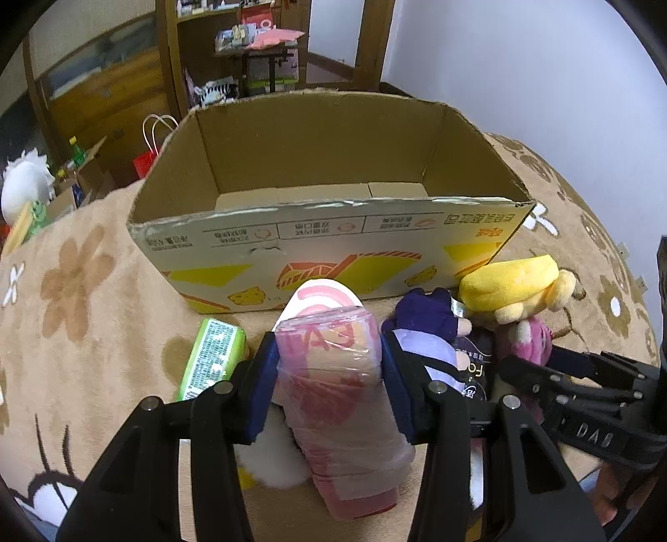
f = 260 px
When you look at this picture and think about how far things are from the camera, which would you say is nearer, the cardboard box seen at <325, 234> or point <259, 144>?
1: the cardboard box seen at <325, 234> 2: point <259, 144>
1
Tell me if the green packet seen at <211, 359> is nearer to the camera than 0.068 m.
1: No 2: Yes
1
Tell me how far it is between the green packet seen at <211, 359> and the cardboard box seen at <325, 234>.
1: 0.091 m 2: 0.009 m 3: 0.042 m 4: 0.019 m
1
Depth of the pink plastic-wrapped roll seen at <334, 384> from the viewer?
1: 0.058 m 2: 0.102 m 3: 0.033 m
2
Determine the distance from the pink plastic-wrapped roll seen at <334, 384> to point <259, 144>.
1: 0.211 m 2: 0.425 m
1
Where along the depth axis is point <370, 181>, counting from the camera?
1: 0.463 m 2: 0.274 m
2
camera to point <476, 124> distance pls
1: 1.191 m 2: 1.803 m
1
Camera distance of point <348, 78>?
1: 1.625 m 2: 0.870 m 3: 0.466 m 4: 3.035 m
1
